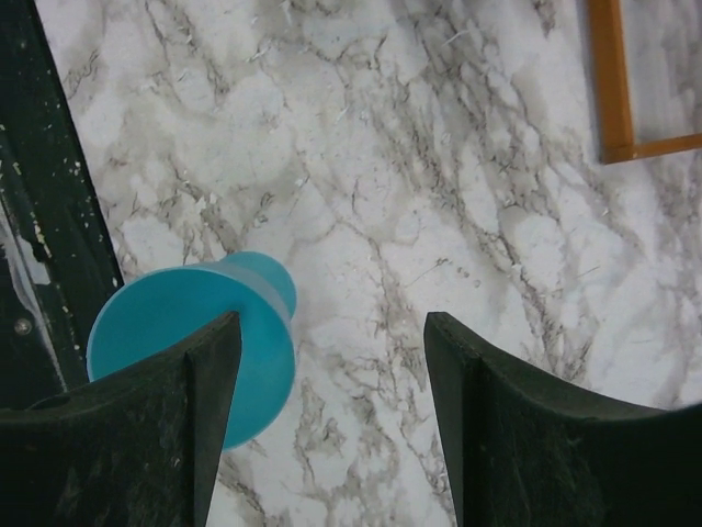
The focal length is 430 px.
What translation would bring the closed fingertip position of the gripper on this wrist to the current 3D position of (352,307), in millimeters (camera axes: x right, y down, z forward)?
(6, 16, 203)

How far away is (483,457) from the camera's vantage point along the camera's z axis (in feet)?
0.292

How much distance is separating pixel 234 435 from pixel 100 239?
223 mm

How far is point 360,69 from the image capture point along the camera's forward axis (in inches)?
13.20

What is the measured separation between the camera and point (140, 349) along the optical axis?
19.9 centimetres

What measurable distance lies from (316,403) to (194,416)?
10.51 inches

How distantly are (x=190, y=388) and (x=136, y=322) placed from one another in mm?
110

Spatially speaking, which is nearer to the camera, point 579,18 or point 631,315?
point 579,18

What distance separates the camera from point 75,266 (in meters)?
0.328

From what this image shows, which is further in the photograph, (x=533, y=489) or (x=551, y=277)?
(x=551, y=277)

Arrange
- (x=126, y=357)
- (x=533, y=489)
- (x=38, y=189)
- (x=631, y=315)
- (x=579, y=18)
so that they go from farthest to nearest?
1. (x=631, y=315)
2. (x=579, y=18)
3. (x=38, y=189)
4. (x=126, y=357)
5. (x=533, y=489)

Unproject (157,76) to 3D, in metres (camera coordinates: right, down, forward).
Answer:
(-0.147, -0.142, 0.322)

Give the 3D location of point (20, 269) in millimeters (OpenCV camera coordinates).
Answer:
(-252, 3, 323)

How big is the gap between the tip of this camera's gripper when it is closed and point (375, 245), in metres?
0.205

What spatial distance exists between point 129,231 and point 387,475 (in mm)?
291

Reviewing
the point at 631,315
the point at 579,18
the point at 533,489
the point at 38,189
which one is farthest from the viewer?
the point at 631,315

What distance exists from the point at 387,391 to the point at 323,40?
285mm

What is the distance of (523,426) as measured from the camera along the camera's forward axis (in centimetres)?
6.9

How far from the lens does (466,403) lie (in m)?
0.098

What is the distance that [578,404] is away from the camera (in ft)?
0.228

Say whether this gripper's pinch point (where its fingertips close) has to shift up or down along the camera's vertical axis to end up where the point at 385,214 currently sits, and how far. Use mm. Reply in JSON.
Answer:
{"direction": "up", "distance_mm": 59}

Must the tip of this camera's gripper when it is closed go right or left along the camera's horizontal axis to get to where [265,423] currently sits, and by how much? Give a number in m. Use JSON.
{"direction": "left", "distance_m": 0.031}

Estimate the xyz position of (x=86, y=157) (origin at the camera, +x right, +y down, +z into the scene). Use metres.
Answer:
(-0.201, -0.081, 0.321)

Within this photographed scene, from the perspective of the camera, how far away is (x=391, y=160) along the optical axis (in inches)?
13.56

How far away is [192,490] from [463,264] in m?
0.293

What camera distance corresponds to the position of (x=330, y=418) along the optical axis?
0.359 m
